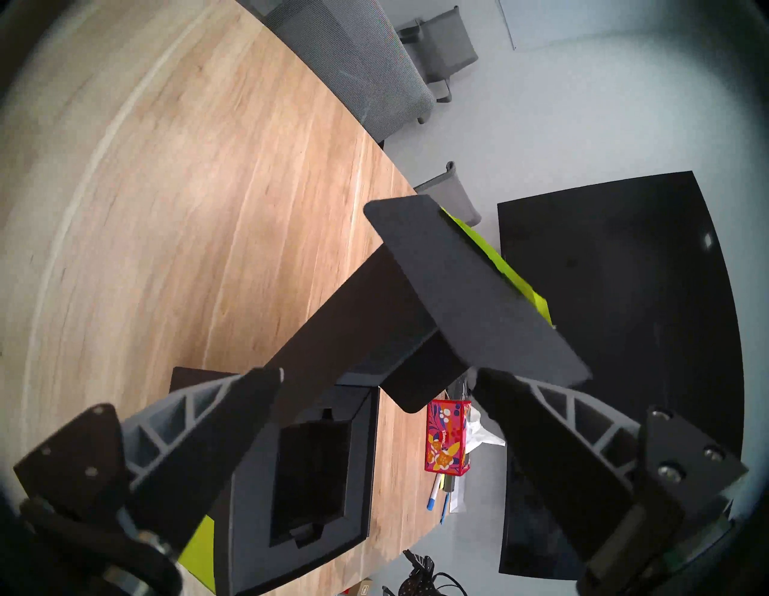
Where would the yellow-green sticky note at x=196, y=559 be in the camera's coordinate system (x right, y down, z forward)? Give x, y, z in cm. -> (-17.5, 24.8, 21.1)
